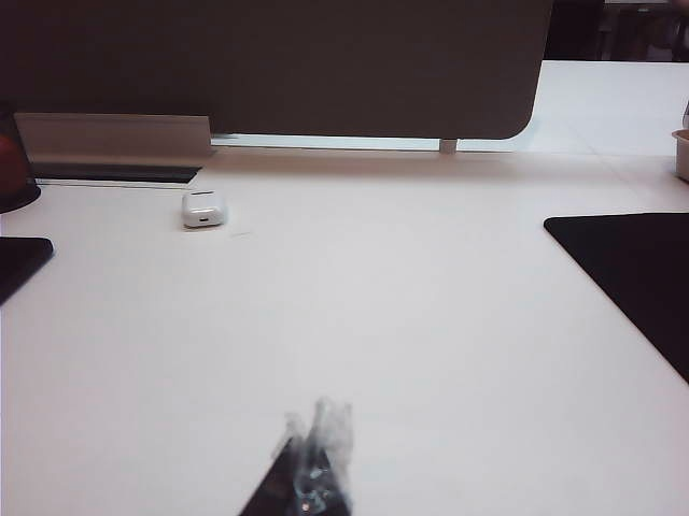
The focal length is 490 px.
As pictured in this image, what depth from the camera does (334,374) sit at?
31.4 cm

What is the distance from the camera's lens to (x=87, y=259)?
1.437 ft

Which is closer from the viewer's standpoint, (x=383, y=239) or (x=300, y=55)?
(x=383, y=239)

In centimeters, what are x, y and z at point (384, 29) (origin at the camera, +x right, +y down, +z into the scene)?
(4.2, -27.6, 59.7)

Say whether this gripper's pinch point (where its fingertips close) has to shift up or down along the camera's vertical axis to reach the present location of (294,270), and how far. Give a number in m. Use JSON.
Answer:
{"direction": "up", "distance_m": 0.025}

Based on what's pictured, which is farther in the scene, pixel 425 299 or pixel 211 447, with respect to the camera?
pixel 425 299

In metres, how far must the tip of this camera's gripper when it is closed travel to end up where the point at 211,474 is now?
0.185

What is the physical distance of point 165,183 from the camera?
0.589 m

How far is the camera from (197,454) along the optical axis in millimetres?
263

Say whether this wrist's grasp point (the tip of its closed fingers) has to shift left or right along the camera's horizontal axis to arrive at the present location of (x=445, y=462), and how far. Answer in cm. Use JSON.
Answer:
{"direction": "right", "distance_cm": 5.9}

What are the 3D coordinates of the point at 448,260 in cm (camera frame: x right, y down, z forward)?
(8.7, 0.4, 43.6)

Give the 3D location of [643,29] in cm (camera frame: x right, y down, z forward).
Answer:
(183.9, -142.8, 307.9)

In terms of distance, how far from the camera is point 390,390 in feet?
0.994

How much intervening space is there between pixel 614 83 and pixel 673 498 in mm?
1043

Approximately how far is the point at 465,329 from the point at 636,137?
1.874 ft

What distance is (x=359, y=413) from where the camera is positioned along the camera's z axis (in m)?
0.288

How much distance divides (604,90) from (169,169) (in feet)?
2.842

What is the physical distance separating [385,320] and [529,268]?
14.8cm

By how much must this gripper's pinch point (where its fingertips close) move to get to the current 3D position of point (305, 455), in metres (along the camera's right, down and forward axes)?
(-0.015, 0.069, 0.167)

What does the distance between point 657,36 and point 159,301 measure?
12.146ft

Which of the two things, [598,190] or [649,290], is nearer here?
[649,290]

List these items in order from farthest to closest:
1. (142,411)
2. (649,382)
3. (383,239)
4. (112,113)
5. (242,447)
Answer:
(112,113), (383,239), (649,382), (142,411), (242,447)

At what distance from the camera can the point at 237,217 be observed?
512mm

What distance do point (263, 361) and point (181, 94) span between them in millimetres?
471

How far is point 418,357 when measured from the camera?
1.077ft

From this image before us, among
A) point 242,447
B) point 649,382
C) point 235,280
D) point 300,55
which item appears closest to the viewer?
point 242,447

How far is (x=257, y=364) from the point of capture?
0.322 meters
